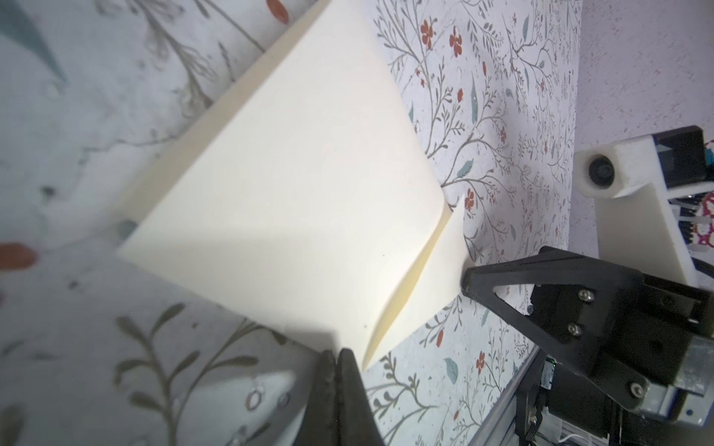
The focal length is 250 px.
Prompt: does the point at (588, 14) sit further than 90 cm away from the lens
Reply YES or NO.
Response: NO

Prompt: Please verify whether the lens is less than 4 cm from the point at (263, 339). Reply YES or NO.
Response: NO

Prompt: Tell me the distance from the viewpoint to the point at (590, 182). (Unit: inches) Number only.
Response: 6.6

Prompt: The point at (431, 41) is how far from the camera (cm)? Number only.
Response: 13.8

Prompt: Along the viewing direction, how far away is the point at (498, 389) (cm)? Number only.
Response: 25.0

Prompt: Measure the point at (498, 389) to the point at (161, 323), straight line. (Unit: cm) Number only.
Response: 31.0

